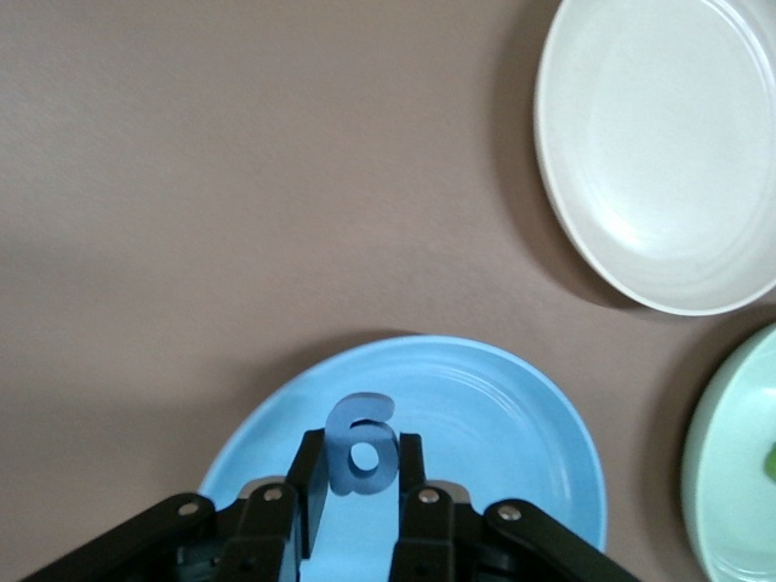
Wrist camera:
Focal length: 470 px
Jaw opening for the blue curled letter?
0.023 metres
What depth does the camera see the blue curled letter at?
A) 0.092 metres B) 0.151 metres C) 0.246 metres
B)
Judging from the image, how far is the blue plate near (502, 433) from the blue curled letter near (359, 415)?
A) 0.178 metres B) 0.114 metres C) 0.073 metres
B)
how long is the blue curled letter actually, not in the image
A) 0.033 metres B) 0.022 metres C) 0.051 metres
A)
